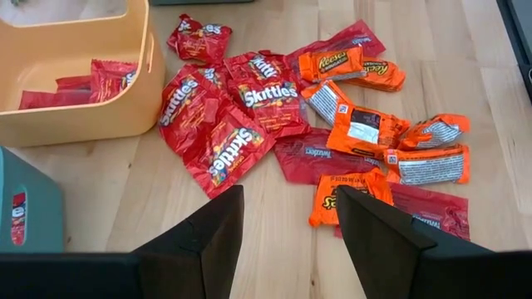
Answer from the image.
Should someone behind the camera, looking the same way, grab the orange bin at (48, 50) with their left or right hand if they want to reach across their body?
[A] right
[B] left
[A] right

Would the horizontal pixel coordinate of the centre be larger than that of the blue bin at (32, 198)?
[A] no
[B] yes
[B] yes

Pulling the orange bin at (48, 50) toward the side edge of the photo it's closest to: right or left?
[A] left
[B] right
[A] left

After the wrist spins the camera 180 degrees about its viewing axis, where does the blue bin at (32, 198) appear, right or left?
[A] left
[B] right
[B] right

